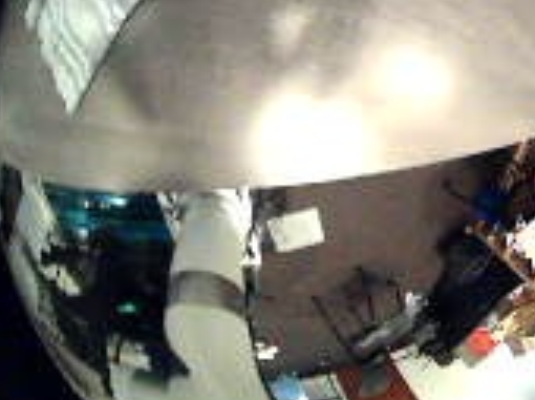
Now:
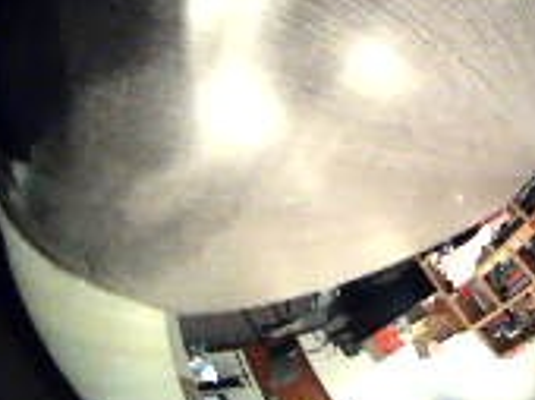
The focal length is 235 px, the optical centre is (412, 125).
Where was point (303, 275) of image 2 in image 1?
[335, 134]
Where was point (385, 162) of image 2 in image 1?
[363, 20]
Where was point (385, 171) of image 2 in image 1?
[366, 29]
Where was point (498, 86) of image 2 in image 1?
out of view
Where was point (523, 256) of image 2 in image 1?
out of view
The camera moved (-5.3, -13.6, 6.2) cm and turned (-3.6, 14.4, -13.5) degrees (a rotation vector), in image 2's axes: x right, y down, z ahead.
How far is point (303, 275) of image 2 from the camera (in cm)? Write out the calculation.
Match in image 1: (335, 134)
Lens distortion: too large to triangulate
Estimated depth ≈ 14.1 cm
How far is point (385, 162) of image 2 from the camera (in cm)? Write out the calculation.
Match in image 1: (363, 20)
Lens distortion: small
With the camera's turn undone = (363, 20) rotated by (3.6, -14.4, 13.5) degrees = (326, -24)
Disparity in y = -24 - 162 = -186 px
Pixels from centre = -24 - 125 = -149 px
Depth = (focal length · move down - pixels from centre · move ahead) / disparity = (235 · (-13.6) - (-149) · 6.2) / (-186) = (-3196 - (-923.8)) / (-186) = -2272.2 / (-186) = 12.2 cm
